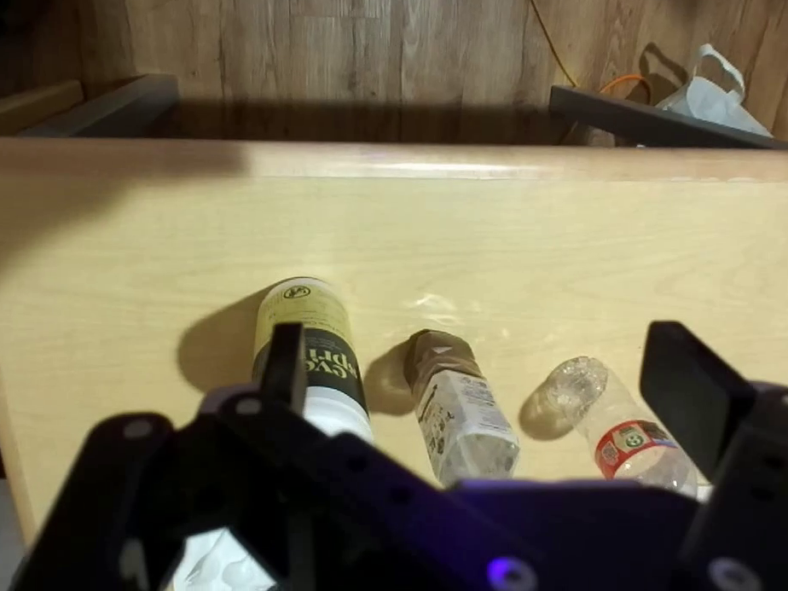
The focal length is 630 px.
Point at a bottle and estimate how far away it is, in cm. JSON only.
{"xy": [472, 447], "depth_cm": 46.6}
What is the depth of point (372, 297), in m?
0.596
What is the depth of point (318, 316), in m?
0.513
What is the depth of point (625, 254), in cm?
60.6
